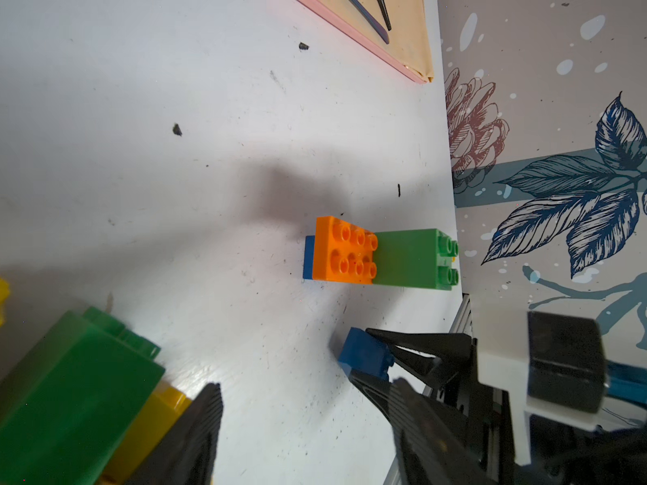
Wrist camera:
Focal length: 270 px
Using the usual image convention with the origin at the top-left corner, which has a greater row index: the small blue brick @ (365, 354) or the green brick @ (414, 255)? The small blue brick.
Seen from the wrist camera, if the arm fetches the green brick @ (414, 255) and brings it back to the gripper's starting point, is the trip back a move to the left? Yes.
